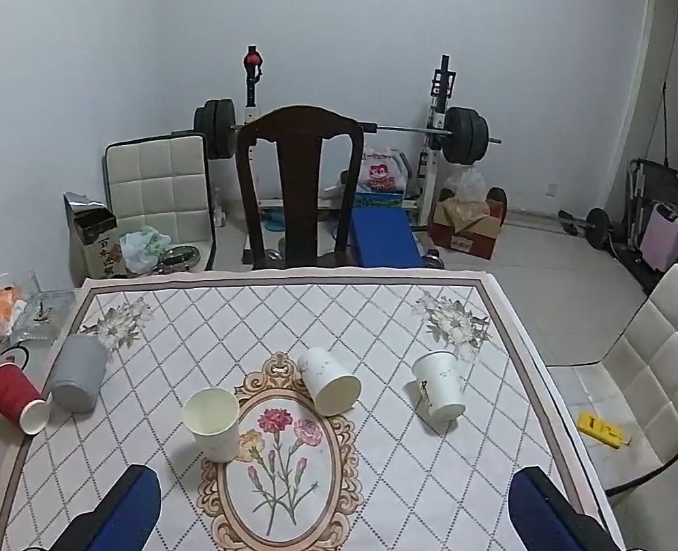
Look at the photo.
Could you estimate how far the red ribbed cup located at <16, 396> is from the camera (metres)? Digits only.
0.501

Which object lies further away from the lens, the tablecloth located at <405, 540> or the white padded chair located at <670, 370>?
white padded chair

Distance from camera to the surface at <202, 222> minus distance to the surface at <563, 548>: what is it (metres)? Digits only.
1.502

I'm wondering how far the surface at <202, 222> is from the red ribbed cup located at <16, 396>. Report lengths in metres. Digits only.
1.140

